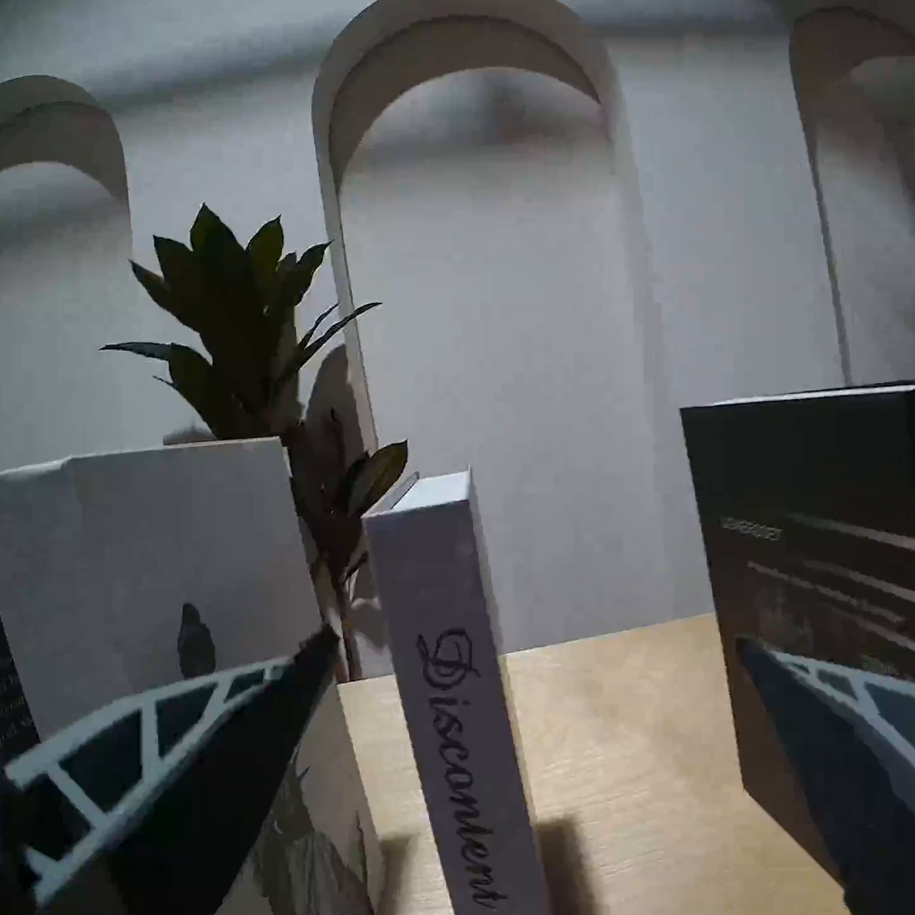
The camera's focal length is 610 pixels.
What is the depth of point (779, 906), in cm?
27.9
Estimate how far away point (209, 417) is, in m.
1.23
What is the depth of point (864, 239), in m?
1.80
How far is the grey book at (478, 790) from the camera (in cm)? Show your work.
Physical size ≈ 3.0 cm
Edge pixels: (426, 801), (525, 782)
Apparent size = sqrt((525 - 426)^2 + (801 - 782)^2) = 101 px
Distance = focal length * physical size / apparent size = 610 * 3.0 / 101 = 18.1 cm
